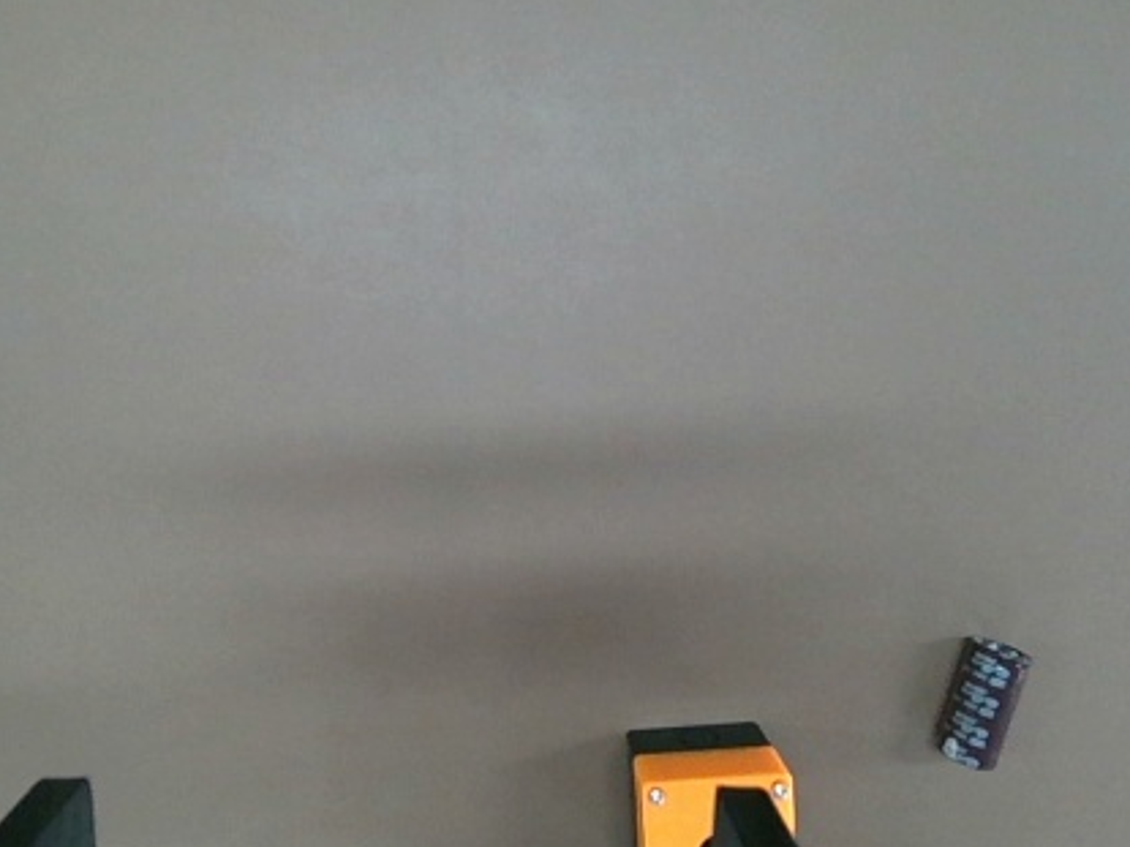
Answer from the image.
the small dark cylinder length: 6.7 cm.
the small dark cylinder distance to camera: 52.7 cm.
